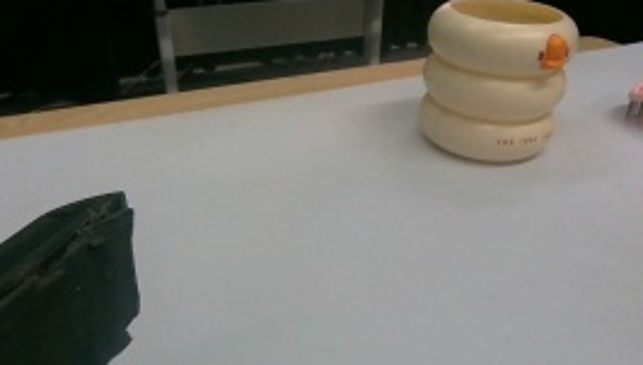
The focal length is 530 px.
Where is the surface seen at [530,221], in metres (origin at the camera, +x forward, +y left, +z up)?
(0.317, -0.129, -0.024)

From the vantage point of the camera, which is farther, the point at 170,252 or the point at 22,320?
the point at 170,252

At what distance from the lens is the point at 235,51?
7.250 feet

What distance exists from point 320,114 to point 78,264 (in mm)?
384

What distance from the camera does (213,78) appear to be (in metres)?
2.19

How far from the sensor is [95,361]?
3.05 inches

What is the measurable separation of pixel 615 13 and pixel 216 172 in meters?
1.29

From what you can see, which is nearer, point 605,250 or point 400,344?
point 400,344

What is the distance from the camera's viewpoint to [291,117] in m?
0.44

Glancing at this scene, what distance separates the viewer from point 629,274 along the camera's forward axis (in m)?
0.28

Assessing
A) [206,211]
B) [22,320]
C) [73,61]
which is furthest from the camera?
[73,61]

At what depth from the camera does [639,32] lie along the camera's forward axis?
1.25 metres

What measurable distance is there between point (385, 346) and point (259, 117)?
26.0 cm

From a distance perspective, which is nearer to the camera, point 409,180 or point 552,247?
point 552,247

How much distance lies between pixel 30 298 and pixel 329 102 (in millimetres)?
418

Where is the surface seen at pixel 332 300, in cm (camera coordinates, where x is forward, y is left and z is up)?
(25.7, -0.6, -5.8)

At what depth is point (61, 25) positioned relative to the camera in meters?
1.63

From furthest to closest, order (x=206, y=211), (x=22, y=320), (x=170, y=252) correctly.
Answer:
(x=206, y=211) → (x=170, y=252) → (x=22, y=320)

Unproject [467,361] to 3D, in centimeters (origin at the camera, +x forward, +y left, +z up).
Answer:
(22.6, -6.4, -7.9)

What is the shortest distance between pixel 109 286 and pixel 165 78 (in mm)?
1752

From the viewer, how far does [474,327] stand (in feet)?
0.79

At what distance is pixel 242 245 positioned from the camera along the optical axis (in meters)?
0.29

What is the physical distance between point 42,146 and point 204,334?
238mm
